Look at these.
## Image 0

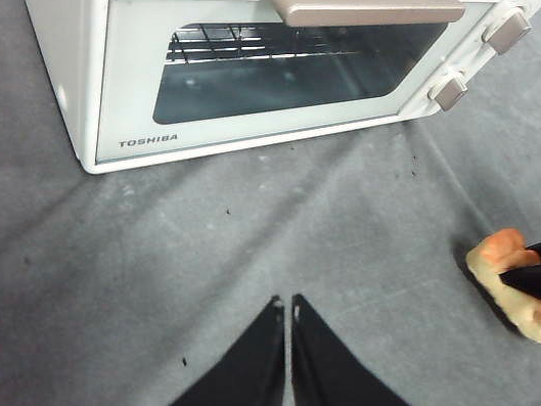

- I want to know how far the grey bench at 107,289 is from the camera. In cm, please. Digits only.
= 32
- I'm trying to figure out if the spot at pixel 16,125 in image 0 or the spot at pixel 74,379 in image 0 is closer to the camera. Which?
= spot at pixel 74,379 in image 0
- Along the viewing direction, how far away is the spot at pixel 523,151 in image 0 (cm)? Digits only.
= 58
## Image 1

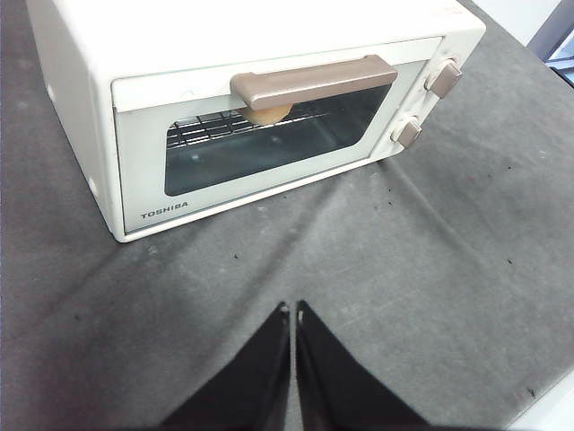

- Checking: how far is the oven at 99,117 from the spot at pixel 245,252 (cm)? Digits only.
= 21
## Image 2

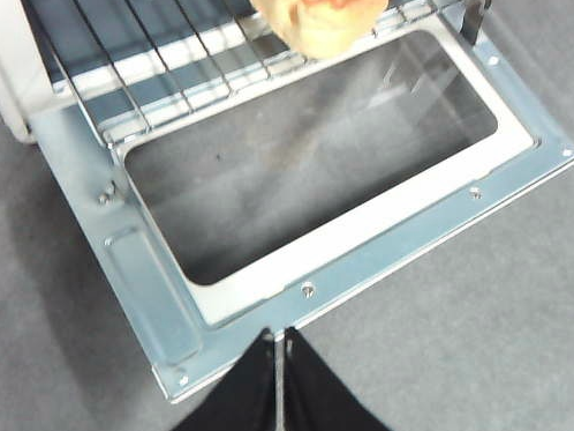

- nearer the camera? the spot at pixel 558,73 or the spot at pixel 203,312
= spot at pixel 203,312
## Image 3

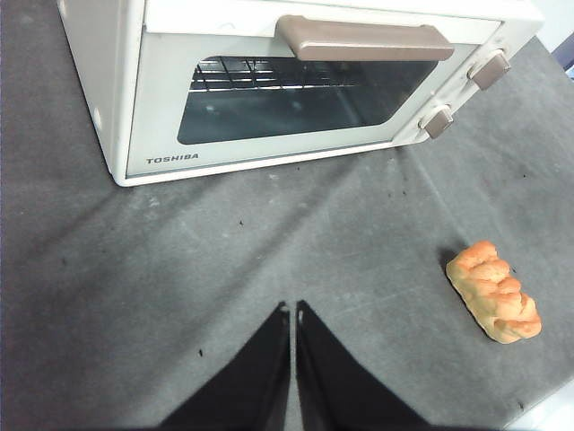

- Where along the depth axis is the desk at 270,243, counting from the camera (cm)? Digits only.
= 38
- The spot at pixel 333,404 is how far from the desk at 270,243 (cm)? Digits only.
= 31
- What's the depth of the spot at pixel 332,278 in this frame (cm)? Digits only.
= 39
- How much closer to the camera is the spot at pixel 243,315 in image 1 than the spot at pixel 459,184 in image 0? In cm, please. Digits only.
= 13
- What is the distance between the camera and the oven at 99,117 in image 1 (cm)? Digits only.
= 24
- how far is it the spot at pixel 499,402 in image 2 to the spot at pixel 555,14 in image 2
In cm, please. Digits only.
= 33
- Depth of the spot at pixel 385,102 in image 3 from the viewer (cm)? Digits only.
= 43
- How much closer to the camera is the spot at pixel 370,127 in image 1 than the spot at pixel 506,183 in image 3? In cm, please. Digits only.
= 13
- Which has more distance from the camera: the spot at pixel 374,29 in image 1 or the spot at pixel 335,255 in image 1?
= spot at pixel 335,255 in image 1
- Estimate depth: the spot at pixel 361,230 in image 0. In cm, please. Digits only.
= 42
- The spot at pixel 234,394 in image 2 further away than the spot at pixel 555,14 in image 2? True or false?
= False
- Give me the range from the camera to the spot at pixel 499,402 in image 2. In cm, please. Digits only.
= 31
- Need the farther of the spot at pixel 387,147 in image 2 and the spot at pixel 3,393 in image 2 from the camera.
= spot at pixel 387,147 in image 2
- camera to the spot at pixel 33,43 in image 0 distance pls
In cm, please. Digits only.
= 40
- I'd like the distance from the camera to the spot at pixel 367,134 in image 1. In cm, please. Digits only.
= 46
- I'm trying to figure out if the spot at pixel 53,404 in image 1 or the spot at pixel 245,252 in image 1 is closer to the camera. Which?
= spot at pixel 53,404 in image 1
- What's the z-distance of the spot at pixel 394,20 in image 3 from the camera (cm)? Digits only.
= 27
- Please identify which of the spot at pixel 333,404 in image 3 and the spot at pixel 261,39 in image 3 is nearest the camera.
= spot at pixel 333,404 in image 3
